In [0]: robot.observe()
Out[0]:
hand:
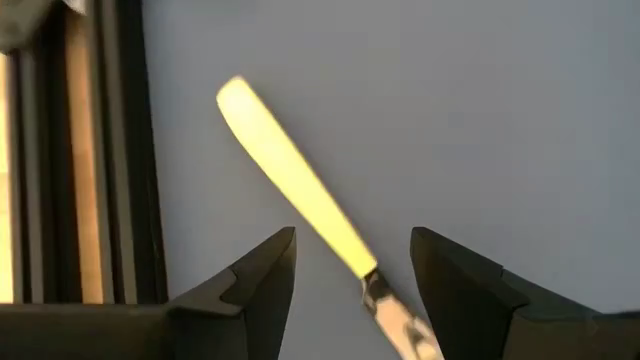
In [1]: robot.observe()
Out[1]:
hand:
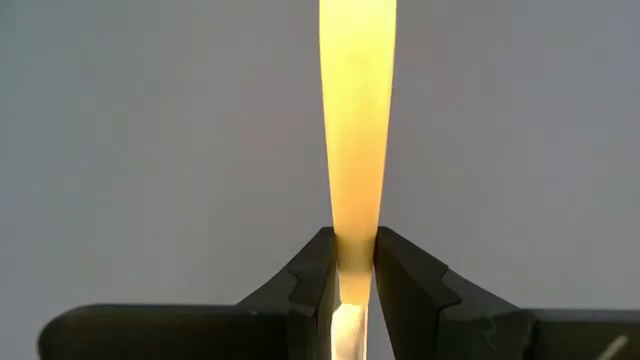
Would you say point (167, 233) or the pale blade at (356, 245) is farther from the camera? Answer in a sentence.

Point (167, 233) lies farther out.

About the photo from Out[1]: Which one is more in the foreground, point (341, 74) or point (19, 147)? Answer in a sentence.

Point (341, 74) is in front.

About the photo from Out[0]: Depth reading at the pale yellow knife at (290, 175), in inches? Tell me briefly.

5.9 inches from the camera.

